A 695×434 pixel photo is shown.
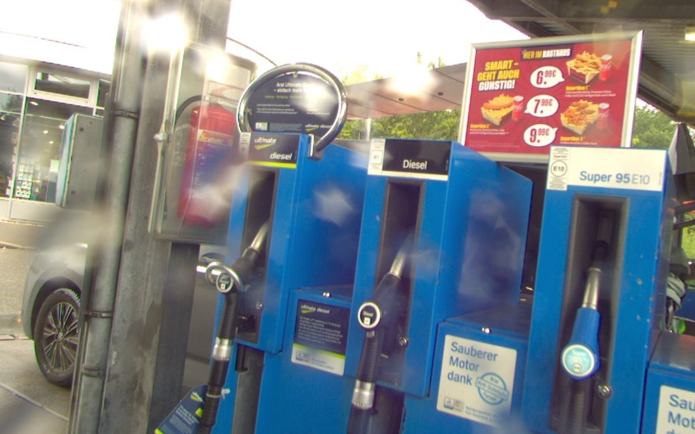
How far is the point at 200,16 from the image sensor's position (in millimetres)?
2016

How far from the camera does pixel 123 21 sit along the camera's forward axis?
218 cm

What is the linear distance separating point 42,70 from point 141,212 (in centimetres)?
1357

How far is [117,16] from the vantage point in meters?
2.18

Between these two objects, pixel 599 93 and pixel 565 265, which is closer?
pixel 599 93

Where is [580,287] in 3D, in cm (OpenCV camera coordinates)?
(86, 25, 201)

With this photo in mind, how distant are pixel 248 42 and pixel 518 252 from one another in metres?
1.12

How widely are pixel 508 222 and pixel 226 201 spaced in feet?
3.20

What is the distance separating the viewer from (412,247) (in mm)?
1877

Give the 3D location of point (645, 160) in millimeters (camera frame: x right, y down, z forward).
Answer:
(579, -106, 1049)

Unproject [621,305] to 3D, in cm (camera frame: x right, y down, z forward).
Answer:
(108, 34, 213)

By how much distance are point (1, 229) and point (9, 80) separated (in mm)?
6052

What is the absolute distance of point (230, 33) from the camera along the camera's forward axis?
1.95 m

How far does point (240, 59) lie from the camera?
192 cm

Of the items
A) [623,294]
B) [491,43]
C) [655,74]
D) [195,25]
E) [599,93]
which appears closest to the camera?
[655,74]

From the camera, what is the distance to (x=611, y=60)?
4.28ft

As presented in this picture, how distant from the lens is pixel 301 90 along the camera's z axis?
1.50m

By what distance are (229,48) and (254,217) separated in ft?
1.90

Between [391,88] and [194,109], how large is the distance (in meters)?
12.2

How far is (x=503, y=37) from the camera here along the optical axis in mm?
1223

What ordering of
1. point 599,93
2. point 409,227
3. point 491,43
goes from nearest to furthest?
1. point 599,93
2. point 491,43
3. point 409,227

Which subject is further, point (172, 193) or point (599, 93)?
point (172, 193)

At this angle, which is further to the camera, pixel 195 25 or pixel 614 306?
pixel 614 306
